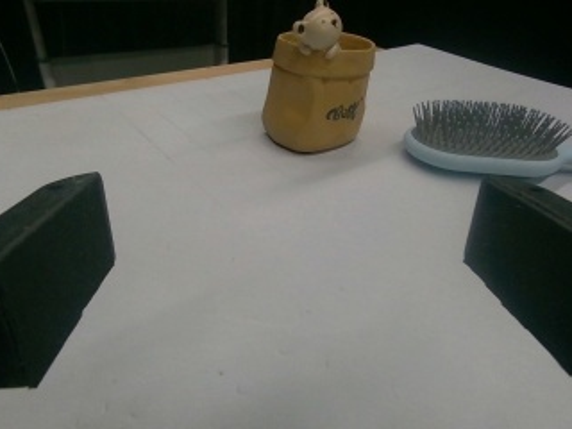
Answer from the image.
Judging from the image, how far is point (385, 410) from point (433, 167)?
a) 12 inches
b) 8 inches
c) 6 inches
b) 8 inches
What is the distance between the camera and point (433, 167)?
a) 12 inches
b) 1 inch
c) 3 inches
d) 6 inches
a) 12 inches
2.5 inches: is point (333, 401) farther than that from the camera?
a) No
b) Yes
b) Yes
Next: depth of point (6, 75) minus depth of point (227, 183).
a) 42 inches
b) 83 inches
a) 42 inches
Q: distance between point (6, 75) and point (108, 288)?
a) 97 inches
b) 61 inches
b) 61 inches
